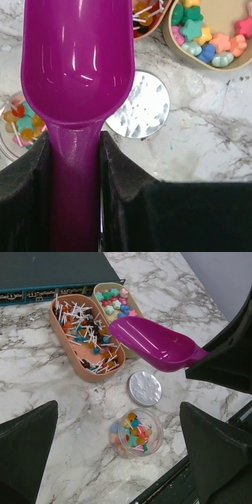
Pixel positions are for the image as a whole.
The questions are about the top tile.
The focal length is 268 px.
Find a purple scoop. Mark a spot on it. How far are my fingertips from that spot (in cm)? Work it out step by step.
Where the fingertips would meet: at (80, 137), depth ≈ 14.9 cm
Purple scoop: at (78, 39), depth ≈ 15.3 cm
Forward = object depth - fingertip depth = 15.3 - 14.9 = 0.4 cm
Right of the fingertips ≈ -0.1 cm
Down from the fingertips ≈ -5.6 cm
Distance = √(forward² + right² + down²) = √(0.4² + (-0.1)² + (-5.6)²) = 5.6 cm
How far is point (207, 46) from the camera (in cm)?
29.8
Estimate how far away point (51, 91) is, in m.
0.14
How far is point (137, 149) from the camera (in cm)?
33.9
